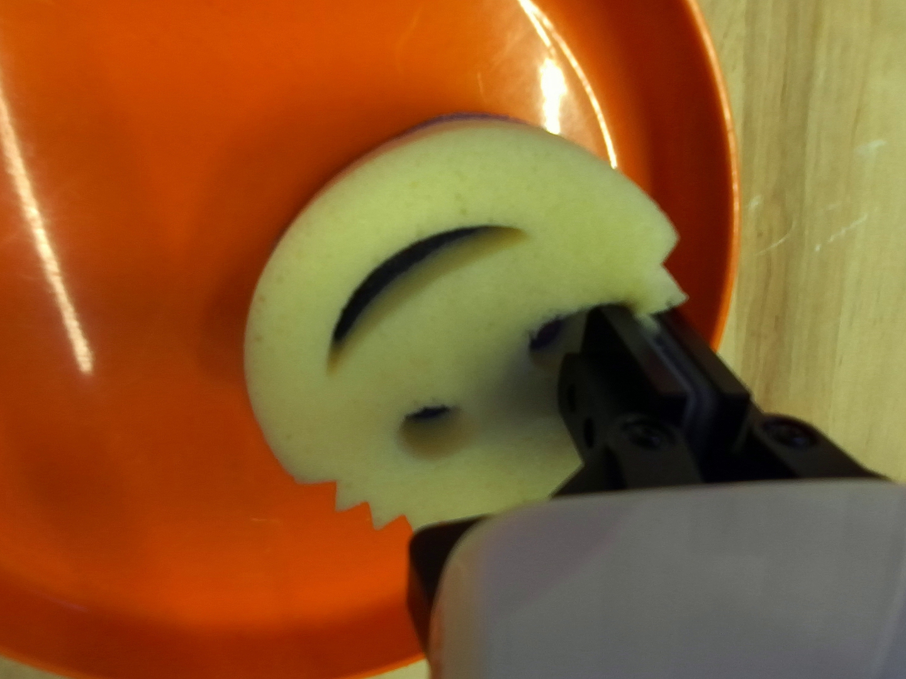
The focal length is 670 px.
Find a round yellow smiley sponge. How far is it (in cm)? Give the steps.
Location: (480, 232)
Edge pixels: (337, 498), (563, 139)
Span in pixels = √((563 - 337)² + (498 - 139)²) = 424 px
Physical span ≈ 10.0 cm
Distance from the camera = focal length · physical span / span in pixels = 670 · 10.0 / 424 = 15.8 cm
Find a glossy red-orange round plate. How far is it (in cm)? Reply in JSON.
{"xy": [44, 161], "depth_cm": 16.1}
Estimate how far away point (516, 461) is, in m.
0.17
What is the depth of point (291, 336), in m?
0.15
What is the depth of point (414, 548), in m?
0.10
